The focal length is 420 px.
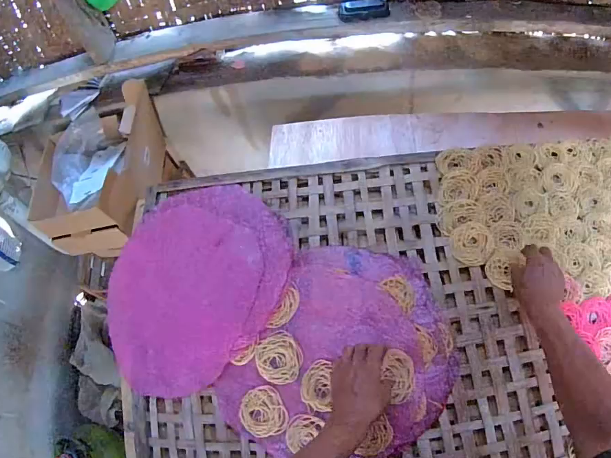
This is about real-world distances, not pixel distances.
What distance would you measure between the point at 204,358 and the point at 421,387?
0.353 metres

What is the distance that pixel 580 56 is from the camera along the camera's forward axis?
779 millimetres

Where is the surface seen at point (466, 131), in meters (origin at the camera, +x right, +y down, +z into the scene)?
(0.323, -0.199, 0.802)

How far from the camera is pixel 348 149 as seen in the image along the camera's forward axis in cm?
83.2

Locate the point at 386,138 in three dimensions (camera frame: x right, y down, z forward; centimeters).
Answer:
(16.1, -18.2, 82.8)

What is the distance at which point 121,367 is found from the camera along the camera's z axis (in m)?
0.697

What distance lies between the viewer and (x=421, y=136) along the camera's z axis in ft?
2.670

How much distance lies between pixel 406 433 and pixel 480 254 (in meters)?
0.323

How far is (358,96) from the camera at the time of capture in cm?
91.0

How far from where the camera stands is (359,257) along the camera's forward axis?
27.77 inches

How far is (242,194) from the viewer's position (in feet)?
2.619

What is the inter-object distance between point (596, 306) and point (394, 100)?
0.627 metres

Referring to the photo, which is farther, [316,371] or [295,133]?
[295,133]

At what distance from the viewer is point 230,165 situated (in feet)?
3.865

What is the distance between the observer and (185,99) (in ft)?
3.081

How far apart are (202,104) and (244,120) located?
0.113m

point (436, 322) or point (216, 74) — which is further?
point (216, 74)

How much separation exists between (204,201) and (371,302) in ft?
1.223

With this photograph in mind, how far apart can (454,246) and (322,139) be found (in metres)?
0.349

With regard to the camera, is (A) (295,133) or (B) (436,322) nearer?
(B) (436,322)

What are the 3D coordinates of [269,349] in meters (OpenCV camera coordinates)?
(-0.064, 0.191, 0.660)
